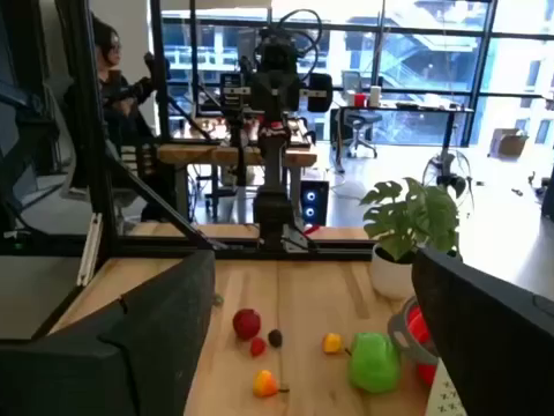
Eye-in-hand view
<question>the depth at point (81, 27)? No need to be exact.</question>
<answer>About 0.7 m</answer>
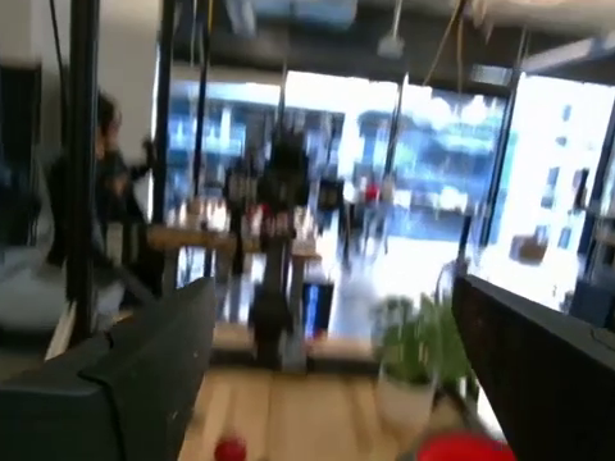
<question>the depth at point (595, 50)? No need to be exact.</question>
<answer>About 4.0 m</answer>
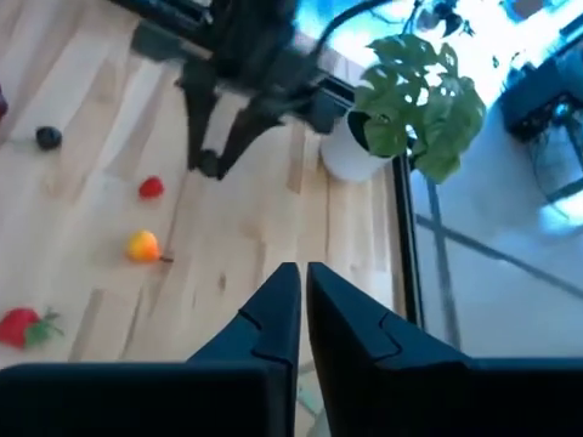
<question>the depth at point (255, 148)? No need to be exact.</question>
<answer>About 0.6 m</answer>
